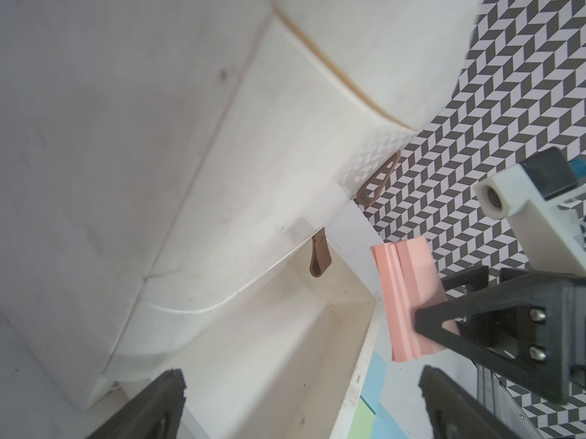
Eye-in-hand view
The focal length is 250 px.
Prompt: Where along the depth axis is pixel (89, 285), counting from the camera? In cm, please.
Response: 8.4 cm.

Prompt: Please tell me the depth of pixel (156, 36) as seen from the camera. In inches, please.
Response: 1.7 in.

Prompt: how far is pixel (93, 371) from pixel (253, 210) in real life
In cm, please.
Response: 13.0 cm.

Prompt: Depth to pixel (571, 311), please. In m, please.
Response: 0.139 m.

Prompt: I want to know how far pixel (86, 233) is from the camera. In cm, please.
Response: 7.3 cm.

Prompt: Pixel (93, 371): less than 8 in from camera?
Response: Yes.

